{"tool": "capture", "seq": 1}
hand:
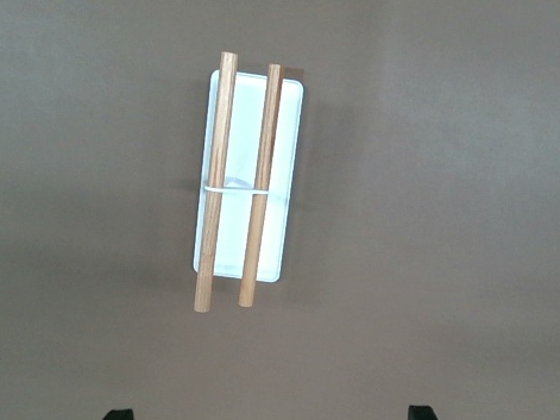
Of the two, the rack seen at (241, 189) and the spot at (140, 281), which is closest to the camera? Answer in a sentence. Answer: The rack seen at (241, 189) is closer to the camera.
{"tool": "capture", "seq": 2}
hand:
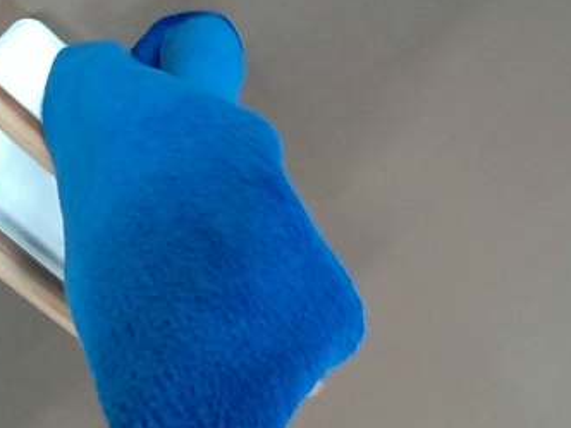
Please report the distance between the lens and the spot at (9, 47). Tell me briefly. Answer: Maybe 36.2 centimetres.
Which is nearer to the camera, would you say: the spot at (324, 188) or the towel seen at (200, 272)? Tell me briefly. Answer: The towel seen at (200, 272), I think.
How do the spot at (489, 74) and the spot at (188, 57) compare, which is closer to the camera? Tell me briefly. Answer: Should be the spot at (188, 57).
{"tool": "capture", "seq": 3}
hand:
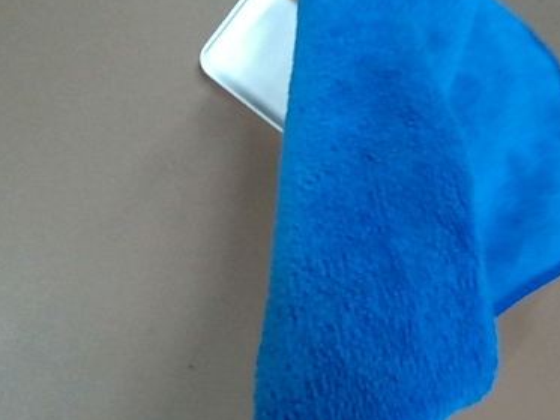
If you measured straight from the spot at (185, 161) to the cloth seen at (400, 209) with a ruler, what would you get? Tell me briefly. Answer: Around 21.3 centimetres.
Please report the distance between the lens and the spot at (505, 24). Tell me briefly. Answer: Maybe 21.8 centimetres.
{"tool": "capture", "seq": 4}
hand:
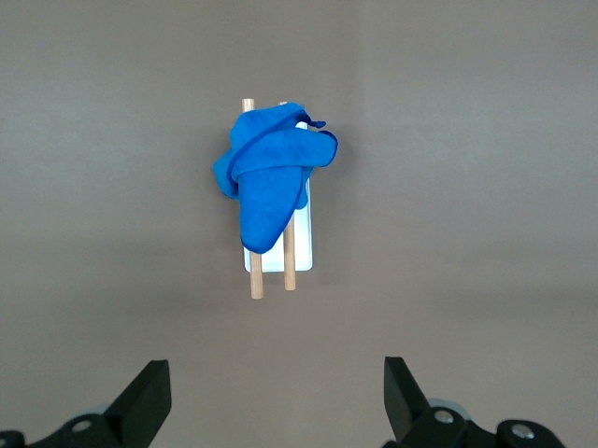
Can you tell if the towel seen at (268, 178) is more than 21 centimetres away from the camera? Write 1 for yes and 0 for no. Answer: 1
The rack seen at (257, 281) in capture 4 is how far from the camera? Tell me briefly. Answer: Roughly 44.8 centimetres.
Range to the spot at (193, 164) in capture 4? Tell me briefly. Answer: Approximately 55.5 centimetres.
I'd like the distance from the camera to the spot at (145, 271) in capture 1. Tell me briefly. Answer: Somewhere near 57.3 centimetres.
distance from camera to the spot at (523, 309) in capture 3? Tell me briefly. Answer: Somewhere near 36.6 centimetres.
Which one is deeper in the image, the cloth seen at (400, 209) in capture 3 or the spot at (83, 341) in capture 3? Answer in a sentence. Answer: The spot at (83, 341) in capture 3 is the farther one.
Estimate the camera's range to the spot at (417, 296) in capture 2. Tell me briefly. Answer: Depth: 48.2 centimetres.
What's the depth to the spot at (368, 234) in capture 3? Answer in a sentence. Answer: It's about 13.5 centimetres away.
